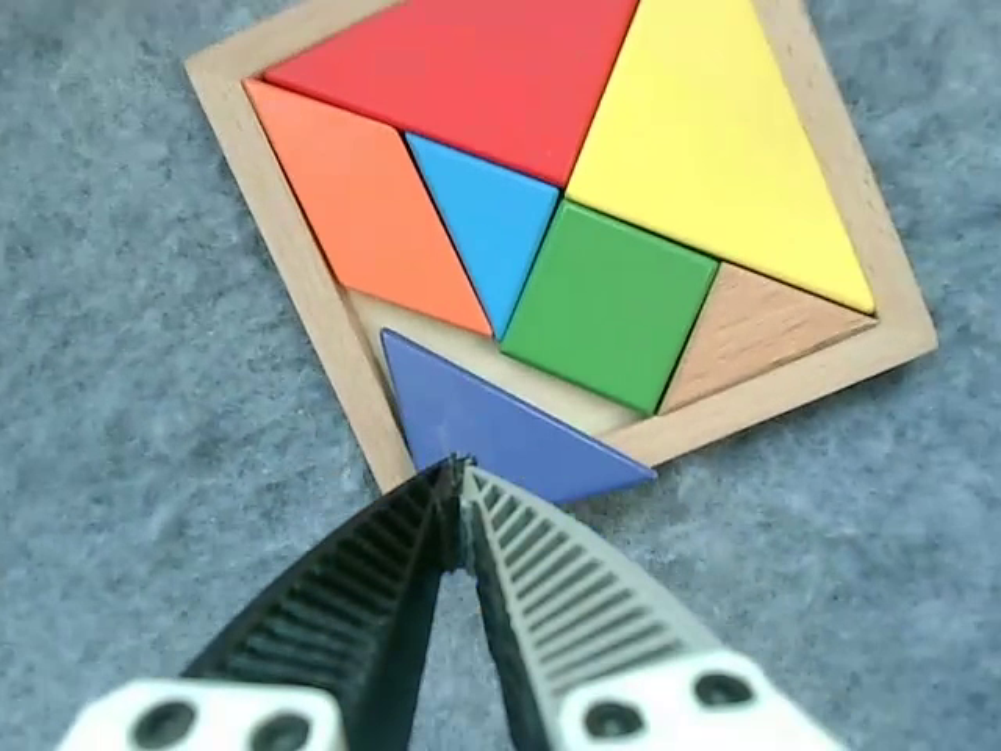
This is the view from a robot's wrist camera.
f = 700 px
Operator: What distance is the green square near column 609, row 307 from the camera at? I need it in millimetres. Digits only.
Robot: 147
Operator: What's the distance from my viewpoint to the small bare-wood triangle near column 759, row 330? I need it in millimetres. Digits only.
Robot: 145
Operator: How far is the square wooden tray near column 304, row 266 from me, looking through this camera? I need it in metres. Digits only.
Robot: 0.153
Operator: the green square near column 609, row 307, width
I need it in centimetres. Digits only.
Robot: 3.5
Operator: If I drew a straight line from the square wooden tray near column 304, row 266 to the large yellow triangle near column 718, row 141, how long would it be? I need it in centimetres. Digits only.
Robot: 9.0
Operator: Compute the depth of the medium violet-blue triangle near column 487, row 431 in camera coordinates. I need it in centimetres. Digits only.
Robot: 14.9
